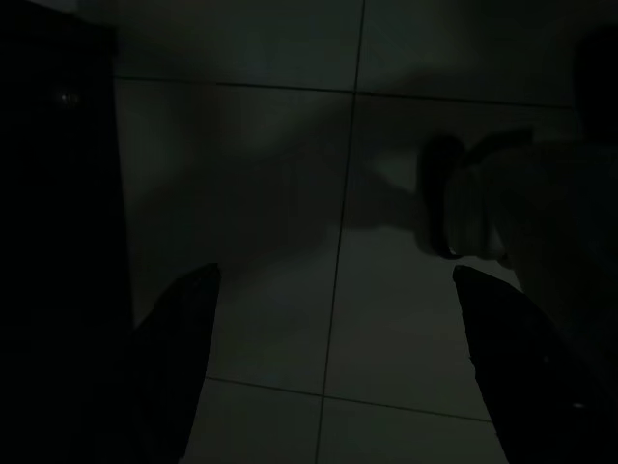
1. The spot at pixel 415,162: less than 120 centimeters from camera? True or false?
true
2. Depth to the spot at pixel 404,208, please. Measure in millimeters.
579 millimeters
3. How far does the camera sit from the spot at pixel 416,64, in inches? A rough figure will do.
20 inches
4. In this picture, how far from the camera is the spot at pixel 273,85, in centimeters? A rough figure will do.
54 centimeters
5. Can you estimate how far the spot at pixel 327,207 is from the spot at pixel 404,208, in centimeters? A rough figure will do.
11 centimeters
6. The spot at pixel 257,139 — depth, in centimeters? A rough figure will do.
56 centimeters
